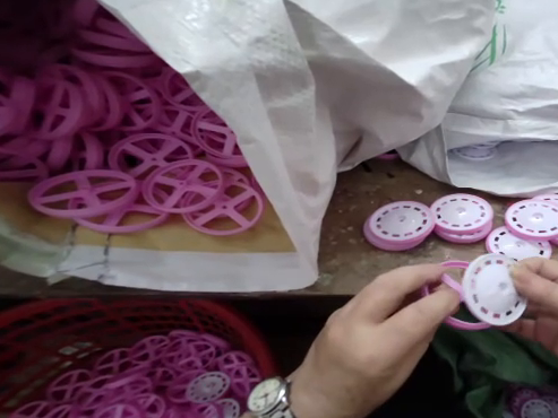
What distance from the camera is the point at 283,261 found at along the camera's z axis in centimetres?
34.8

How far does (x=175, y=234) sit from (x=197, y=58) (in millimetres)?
235

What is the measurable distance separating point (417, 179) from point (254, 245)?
8.03 inches

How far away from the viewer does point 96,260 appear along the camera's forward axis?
0.340m

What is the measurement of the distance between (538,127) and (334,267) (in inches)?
11.28

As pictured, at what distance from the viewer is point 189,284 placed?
33.8cm

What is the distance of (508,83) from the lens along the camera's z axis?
0.326 meters

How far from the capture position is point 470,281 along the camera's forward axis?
200 mm

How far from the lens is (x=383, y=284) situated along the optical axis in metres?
0.206

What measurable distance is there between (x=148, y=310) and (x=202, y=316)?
0.096 m

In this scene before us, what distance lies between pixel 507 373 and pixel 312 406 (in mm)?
359

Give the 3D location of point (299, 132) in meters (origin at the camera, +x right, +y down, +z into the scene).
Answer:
(0.011, -0.056, 0.208)

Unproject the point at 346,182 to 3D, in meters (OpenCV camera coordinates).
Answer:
(0.076, -0.041, 0.423)

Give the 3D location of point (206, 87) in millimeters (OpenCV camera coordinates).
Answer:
(-26, -64, 163)

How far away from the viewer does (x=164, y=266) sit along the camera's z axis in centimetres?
35.5

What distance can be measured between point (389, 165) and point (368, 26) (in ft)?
0.781

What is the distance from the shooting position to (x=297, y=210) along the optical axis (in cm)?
23.7

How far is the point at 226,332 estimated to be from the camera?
745 millimetres
